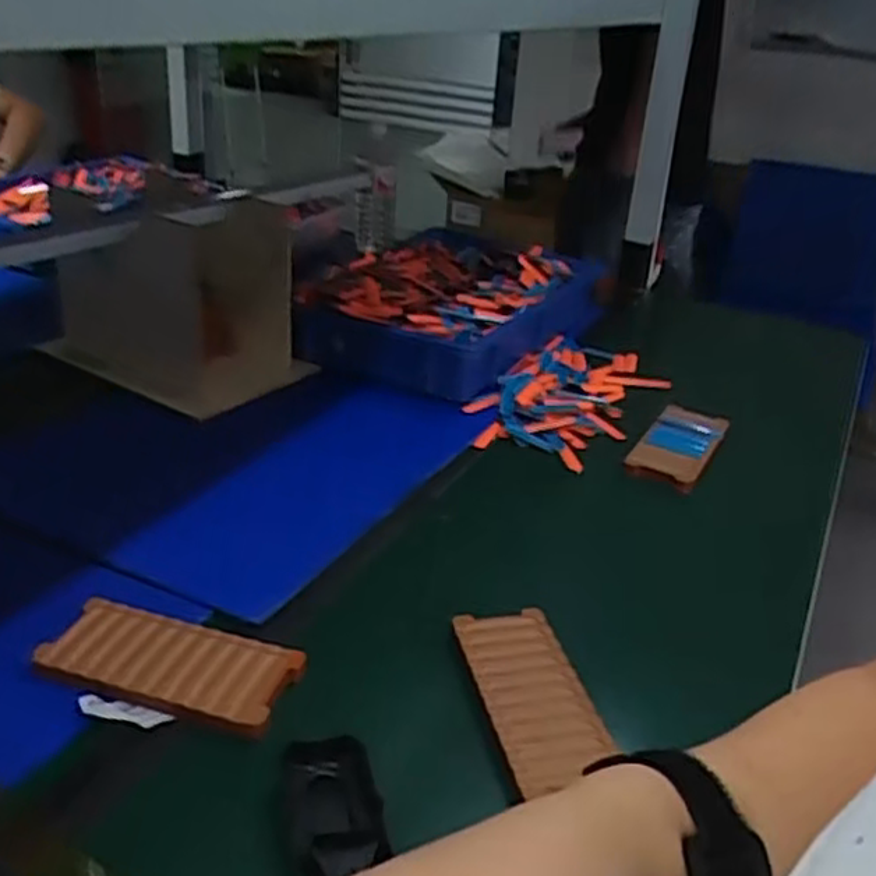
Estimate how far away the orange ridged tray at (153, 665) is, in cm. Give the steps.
Edge pixels: (41, 643), (273, 704)
True size ≈ 16.7 cm
Size in the image = √((273 - 41)² + (704 - 643)²) = 240 px
Focal length ≈ 890 px
Depth = focal length × true size / size in the image = 890 × 16.7 / 240 = 61.9 cm
